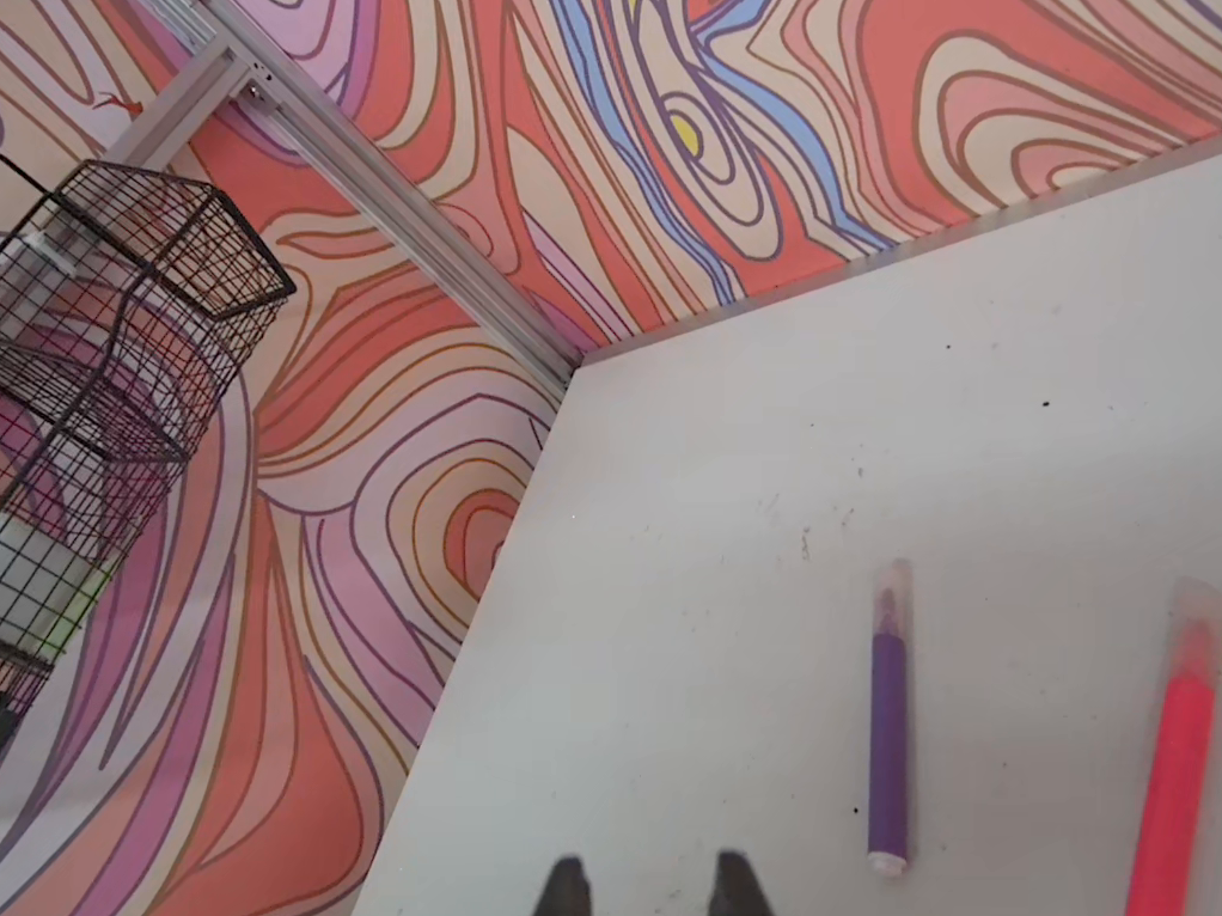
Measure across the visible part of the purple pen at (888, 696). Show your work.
Actual size ≈ 13.9 cm
Edge pixels: (888, 566), (888, 875)
Size in pixels = 875 - 566 = 309 px
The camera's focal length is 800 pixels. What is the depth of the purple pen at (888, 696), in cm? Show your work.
Distance from the camera = focal length × actual size / size in pixels = 800 × 13.9 / 309 = 36.0 cm
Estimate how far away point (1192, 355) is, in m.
0.375
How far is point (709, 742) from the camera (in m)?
0.431
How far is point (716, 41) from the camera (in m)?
0.526
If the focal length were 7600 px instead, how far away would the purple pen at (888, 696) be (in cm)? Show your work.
Distance from the camera = focal length × actual size / size in pixels = 7600 × 13.9 / 309 = 341.9 cm
